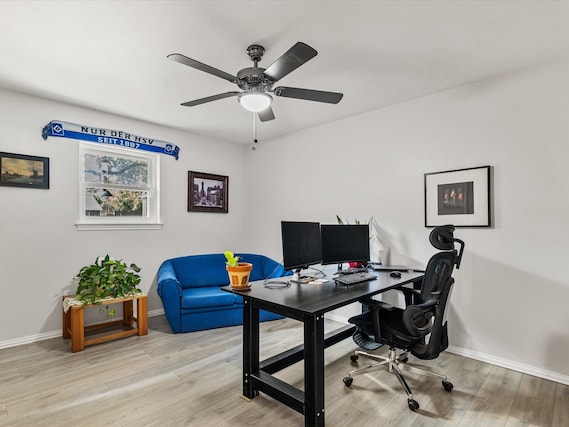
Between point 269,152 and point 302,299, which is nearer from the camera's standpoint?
point 302,299

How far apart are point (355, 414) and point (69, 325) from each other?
10.2ft

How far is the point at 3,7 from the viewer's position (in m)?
1.95

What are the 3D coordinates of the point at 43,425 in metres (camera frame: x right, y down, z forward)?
(-1.55, 1.36, 1.96)

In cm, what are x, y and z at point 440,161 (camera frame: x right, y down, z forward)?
(163, -55, 336)

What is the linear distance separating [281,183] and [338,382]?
301 centimetres

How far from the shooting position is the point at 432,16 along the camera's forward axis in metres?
2.15

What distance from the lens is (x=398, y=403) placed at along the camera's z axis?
7.51ft

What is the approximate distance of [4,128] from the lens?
3132 millimetres

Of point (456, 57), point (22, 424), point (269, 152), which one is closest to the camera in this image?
point (22, 424)

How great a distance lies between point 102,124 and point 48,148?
26.2 inches

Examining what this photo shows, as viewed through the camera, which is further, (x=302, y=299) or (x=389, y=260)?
(x=389, y=260)

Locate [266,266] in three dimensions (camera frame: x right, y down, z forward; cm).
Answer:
(-28, 81, 479)

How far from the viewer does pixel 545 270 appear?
109 inches

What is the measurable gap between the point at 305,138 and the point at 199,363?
321 centimetres

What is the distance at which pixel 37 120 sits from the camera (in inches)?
132

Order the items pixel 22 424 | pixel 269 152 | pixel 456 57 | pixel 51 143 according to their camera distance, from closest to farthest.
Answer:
pixel 22 424
pixel 456 57
pixel 51 143
pixel 269 152

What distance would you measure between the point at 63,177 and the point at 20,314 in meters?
1.53

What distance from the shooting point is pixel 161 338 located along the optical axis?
11.3 ft

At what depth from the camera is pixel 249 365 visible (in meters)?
2.31

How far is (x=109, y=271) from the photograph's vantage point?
3.39 meters

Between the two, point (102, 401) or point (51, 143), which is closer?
point (102, 401)

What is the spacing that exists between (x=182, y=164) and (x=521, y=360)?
14.8 feet
